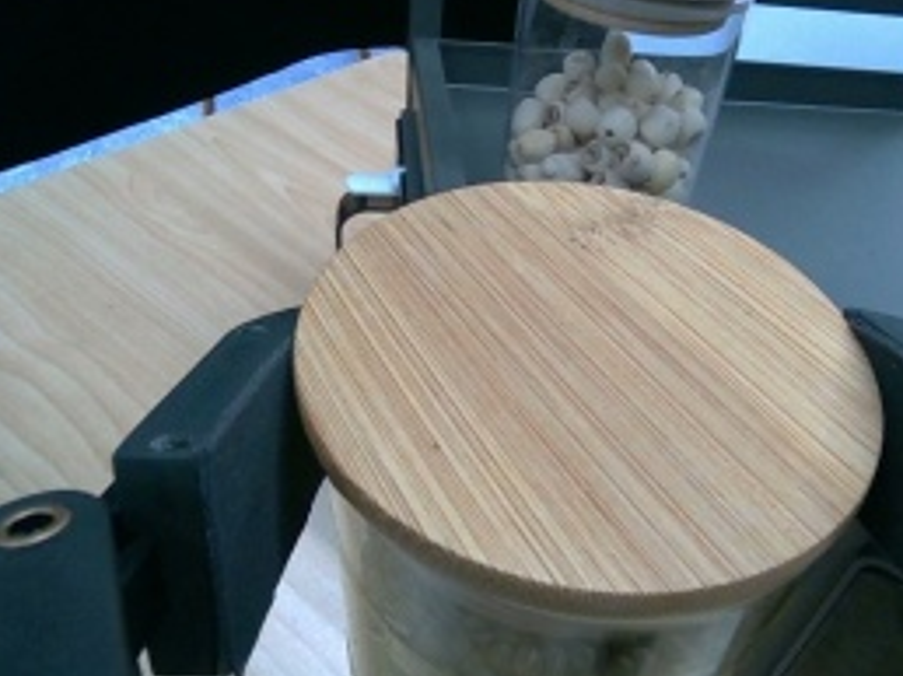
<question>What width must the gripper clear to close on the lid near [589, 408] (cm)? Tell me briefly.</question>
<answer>A grasp on the lid near [589, 408] requires a jaw opening of about 6.1 cm.</answer>
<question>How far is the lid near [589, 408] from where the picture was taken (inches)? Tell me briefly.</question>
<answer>Looking through the camera, the lid near [589, 408] is about 3.1 in away.</answer>
